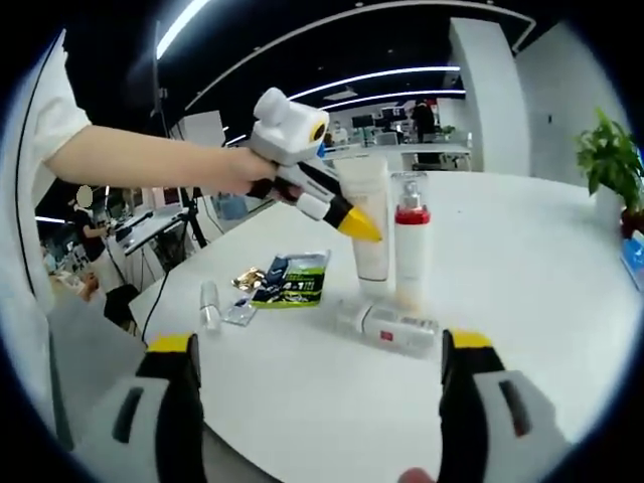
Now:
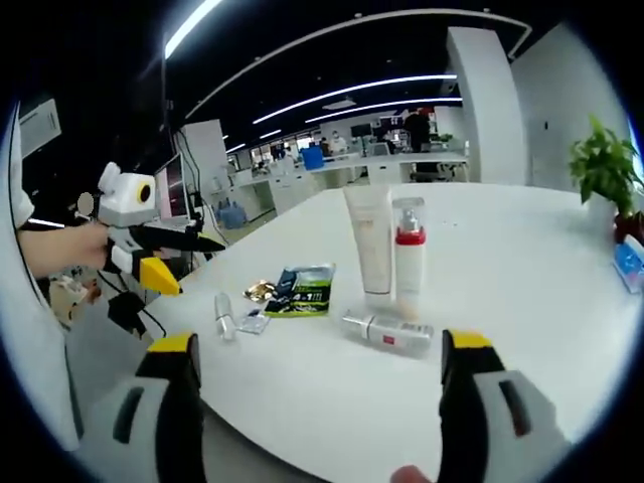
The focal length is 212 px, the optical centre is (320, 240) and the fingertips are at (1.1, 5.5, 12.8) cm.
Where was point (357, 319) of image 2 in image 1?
[352, 311]
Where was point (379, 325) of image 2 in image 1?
[376, 318]
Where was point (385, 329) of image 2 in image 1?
[383, 323]
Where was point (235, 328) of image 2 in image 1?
[220, 319]
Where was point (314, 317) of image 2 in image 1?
[305, 308]
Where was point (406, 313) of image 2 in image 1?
[403, 303]
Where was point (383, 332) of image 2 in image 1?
[380, 327]
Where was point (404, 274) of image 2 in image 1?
[403, 258]
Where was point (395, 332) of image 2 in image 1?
[394, 327]
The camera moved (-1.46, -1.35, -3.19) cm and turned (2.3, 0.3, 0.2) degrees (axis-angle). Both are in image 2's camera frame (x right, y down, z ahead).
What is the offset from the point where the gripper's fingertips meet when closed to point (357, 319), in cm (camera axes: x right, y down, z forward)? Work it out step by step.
Match in image 1: (352, 311)
Lens distortion: small
Without the rotation = (352, 311) rotated by (-2.3, -0.3, -0.2) degrees = (352, 320)
Shift in x = 352 − 357 = -5 px, too small to triangulate
Estimated depth ≈ 26.4 cm
Right of the camera ≈ 5.0 cm
Down from the camera ≈ 10.5 cm
From the fingertips = (right, down, depth) − fingertips = (5.0, 10.5, 26.4) − (1.1, 5.5, 12.8) = (3.9, 5.0, 13.6) cm
Would the fingertips close on that exact spot? no
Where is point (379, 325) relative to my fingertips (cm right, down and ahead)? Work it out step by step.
Match in image 1: (376, 318)
Lens distortion: small
Without the rotation = (376, 318) rotated by (-2.3, -0.3, -0.2) degrees = (376, 327)
Shift in x = 376 − 379 = -3 px, too small to triangulate
Estimated depth ≈ 24.1 cm
Right of the camera ≈ 7.4 cm
Down from the camera ≈ 10.6 cm
From the fingertips = (right, down, depth) − fingertips = (7.4, 10.6, 24.1) − (1.1, 5.5, 12.8) = (6.3, 5.1, 11.3) cm
Would the fingertips close on that exact spot? no
